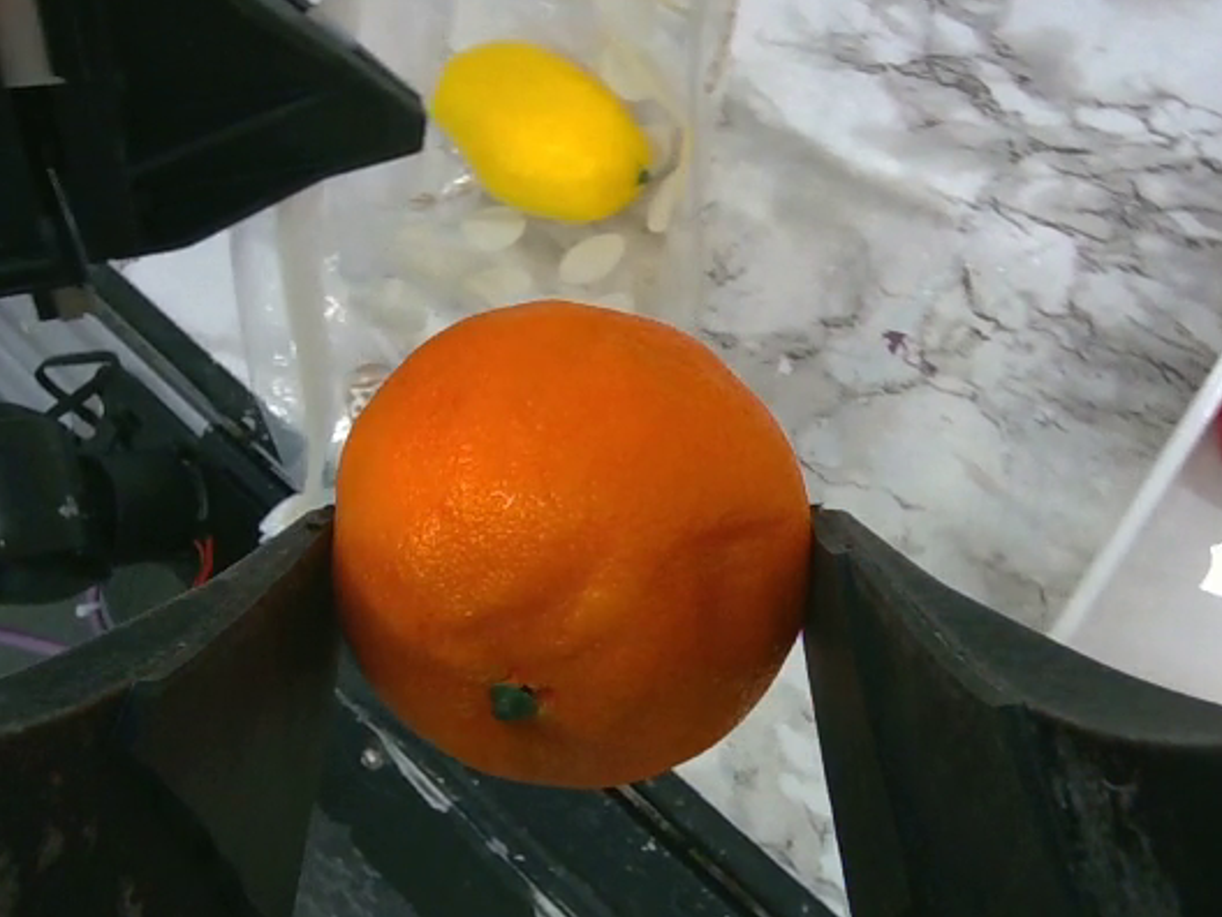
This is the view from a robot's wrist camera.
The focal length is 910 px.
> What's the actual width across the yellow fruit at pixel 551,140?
6.4 cm
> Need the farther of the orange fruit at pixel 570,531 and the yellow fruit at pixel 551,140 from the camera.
The yellow fruit
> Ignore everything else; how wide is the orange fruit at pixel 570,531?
6.7 cm
